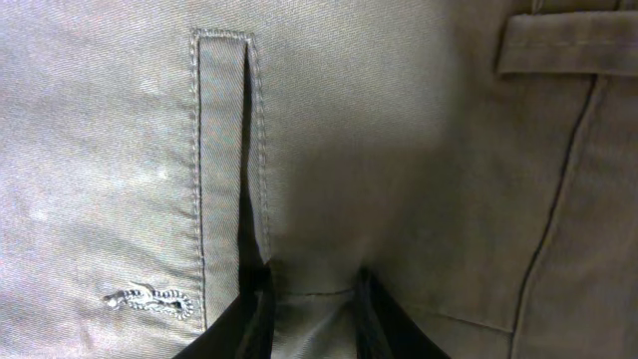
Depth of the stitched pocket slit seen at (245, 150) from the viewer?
roughly 3.2 inches
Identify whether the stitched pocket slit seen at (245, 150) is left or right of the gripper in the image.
left
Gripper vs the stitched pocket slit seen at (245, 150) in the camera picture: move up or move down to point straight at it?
up
